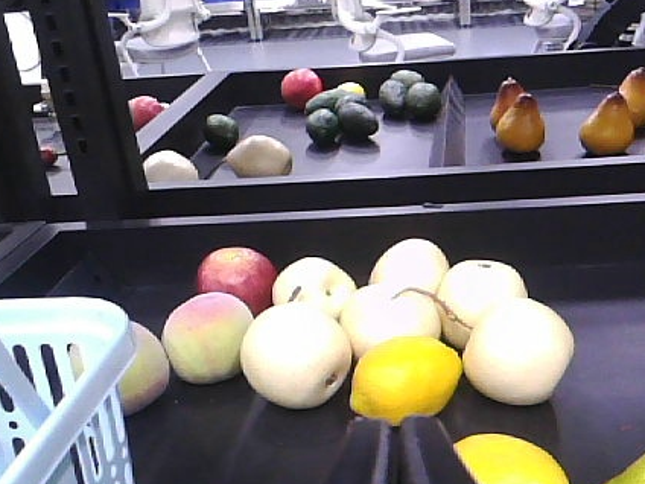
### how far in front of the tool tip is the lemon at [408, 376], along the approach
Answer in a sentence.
Depth-wise, along the approach, the lemon at [408, 376] lies in front of the fingers by 38.2 centimetres.

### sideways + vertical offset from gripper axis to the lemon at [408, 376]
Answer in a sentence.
The sideways and vertical offset from the gripper's axis to the lemon at [408, 376] is 1.9 centimetres to the right and 18.5 centimetres down.

